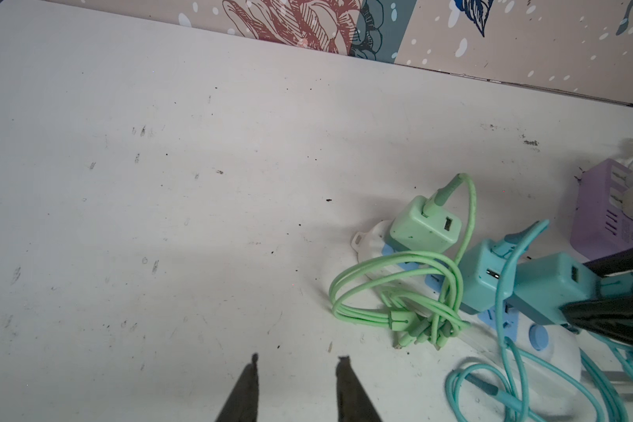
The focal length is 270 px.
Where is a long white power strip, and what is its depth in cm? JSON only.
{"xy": [560, 353], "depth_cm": 21.4}
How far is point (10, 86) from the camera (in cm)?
29.1
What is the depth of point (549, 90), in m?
0.539
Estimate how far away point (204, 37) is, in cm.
39.7
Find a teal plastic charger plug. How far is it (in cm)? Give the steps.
Location: (555, 281)
Edge pixels: (532, 320), (572, 258)
Apparent size = sqrt((572 - 532)**2 + (320 - 258)**2) = 74 px
Real size ~ 5.0 cm
Depth = focal length * real size / apparent size = 270 * 5.0 / 74 = 18.2 cm
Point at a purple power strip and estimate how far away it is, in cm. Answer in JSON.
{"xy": [604, 232], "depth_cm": 28.9}
